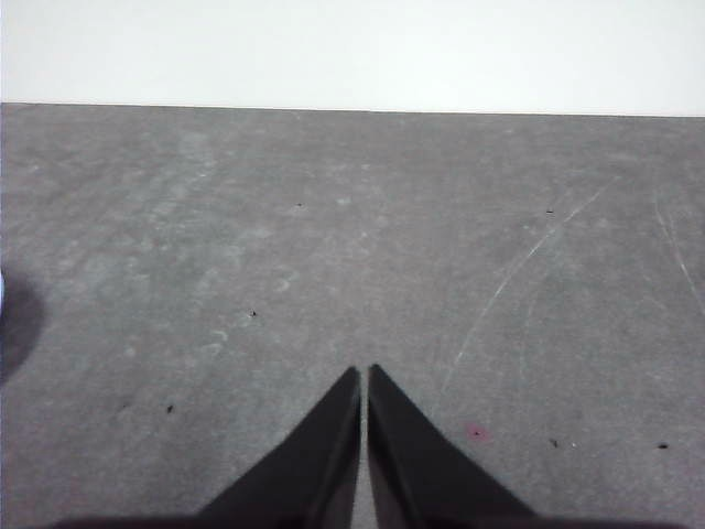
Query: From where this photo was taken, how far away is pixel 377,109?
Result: 68.4cm.
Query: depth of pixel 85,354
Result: 29.1cm.
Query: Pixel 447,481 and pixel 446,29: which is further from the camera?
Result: Pixel 446,29.
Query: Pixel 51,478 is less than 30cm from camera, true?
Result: Yep.
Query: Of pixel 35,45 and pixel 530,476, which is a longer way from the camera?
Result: Pixel 35,45.
